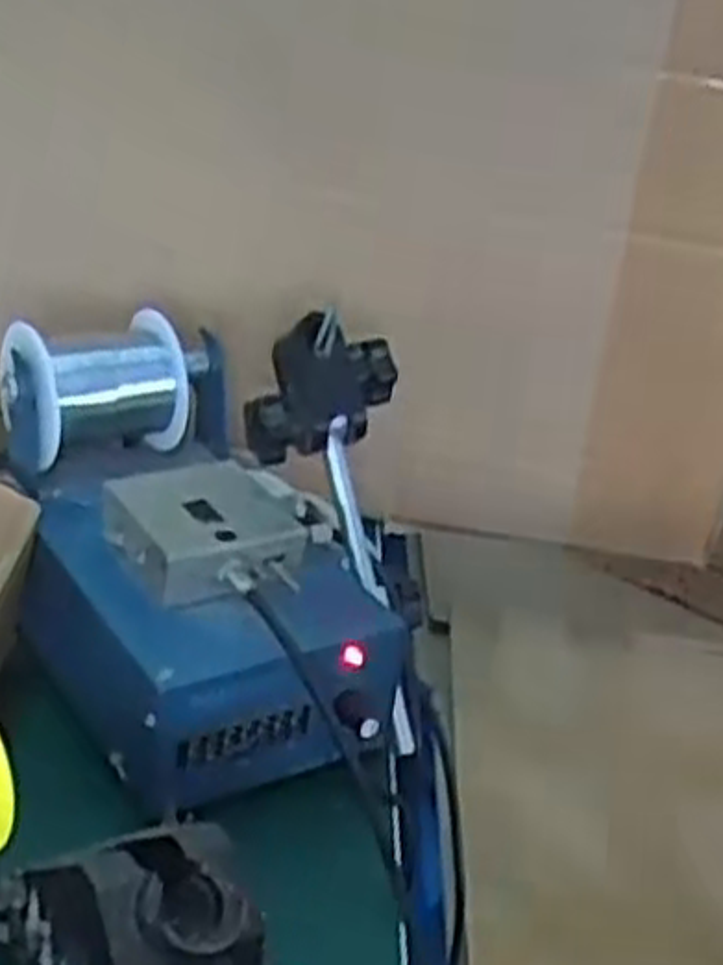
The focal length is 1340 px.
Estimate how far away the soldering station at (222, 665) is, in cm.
56.9
